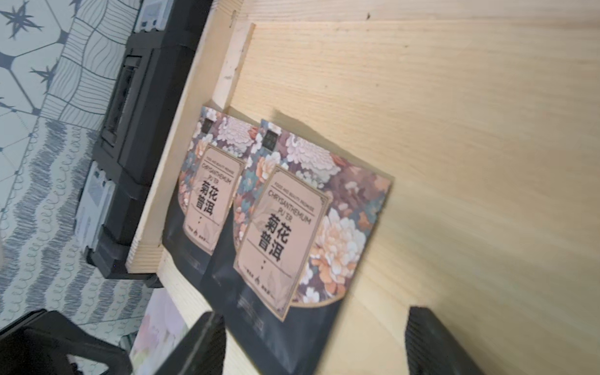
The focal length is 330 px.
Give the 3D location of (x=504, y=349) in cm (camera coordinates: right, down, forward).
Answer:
(5.1, 3.7, 8.6)

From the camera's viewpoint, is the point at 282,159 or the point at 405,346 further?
the point at 282,159

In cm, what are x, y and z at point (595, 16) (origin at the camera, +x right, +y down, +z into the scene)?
(7.7, -4.1, 7.7)

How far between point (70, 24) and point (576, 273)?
0.629 meters

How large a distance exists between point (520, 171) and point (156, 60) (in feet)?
1.352

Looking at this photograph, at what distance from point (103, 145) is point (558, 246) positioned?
1.766 ft

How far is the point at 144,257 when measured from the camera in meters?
0.217

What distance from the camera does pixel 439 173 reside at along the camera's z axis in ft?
0.337

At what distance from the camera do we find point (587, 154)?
0.255ft

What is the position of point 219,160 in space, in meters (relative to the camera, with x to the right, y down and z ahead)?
(-0.045, -0.015, 0.186)

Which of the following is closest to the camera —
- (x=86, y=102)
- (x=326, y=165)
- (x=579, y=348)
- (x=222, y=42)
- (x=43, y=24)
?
(x=579, y=348)

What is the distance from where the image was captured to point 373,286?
0.115 m

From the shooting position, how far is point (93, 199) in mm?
459

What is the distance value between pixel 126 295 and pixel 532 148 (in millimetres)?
789

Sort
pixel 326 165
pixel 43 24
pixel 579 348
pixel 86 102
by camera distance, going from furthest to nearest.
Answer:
1. pixel 86 102
2. pixel 43 24
3. pixel 326 165
4. pixel 579 348

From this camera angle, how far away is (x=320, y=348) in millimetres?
126

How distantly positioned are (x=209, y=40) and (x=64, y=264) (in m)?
0.593

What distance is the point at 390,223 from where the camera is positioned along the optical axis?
0.113 meters

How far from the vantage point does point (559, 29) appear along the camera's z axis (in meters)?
0.083

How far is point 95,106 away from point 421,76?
1.923ft

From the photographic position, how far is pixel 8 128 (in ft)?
1.607

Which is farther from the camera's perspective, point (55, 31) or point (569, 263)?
point (55, 31)

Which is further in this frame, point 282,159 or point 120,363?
point 120,363
